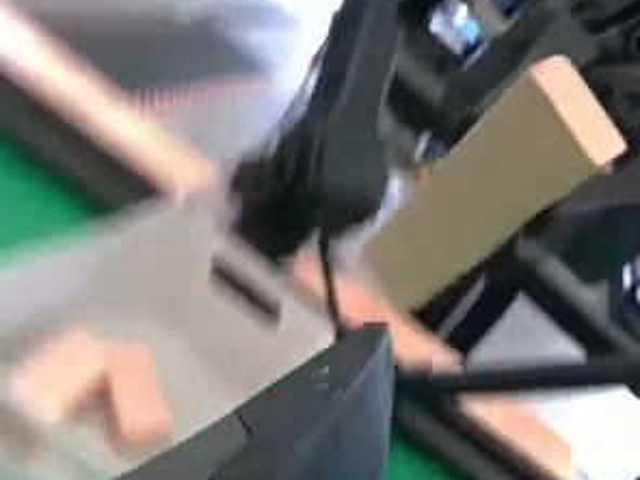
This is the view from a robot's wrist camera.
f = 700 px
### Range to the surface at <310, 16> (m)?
Roughly 4.837 metres.

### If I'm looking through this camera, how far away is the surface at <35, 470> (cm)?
Roughly 31.4 centimetres.

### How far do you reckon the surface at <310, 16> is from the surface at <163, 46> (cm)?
Roughly 187.6 centimetres.

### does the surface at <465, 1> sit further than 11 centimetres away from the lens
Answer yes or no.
Yes.

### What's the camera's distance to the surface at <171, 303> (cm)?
Roughly 49.2 centimetres.

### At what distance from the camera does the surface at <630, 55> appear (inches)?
Roughly 9.9 inches.

